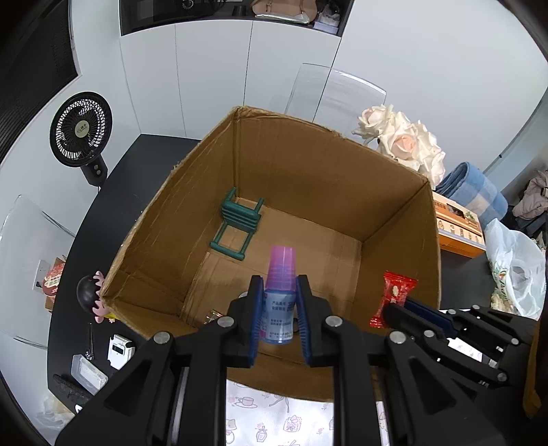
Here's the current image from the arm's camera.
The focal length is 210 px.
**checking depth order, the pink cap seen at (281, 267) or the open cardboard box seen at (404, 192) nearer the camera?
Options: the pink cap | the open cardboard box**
the pink cap

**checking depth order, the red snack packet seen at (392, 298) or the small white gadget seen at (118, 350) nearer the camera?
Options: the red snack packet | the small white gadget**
the red snack packet

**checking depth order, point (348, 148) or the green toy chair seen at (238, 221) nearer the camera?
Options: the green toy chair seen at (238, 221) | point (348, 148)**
point (348, 148)

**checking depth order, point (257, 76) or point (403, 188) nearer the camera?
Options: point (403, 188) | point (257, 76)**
point (403, 188)

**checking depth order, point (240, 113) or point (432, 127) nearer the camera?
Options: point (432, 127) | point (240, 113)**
point (240, 113)

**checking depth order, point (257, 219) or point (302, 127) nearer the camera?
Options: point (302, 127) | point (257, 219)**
point (302, 127)

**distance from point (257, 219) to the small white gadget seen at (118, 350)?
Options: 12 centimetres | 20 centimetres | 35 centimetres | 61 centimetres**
35 centimetres

